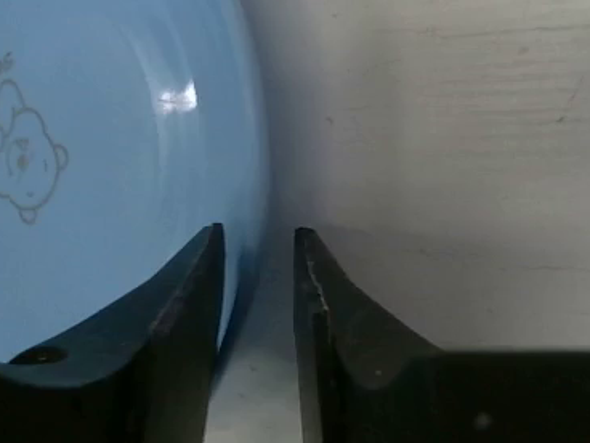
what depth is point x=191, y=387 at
~10.6 cm.
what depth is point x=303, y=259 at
~12.5 cm.
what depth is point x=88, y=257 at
~17.9 cm.
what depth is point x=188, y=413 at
~10.3 cm.
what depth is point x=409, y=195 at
~13.9 cm.
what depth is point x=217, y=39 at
~14.7 cm.
